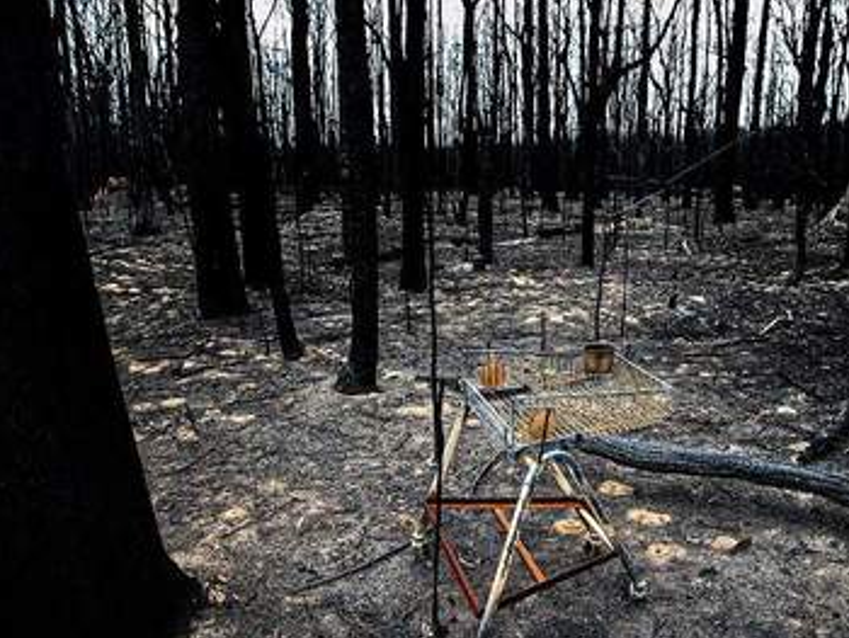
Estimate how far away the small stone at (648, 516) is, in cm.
339.0
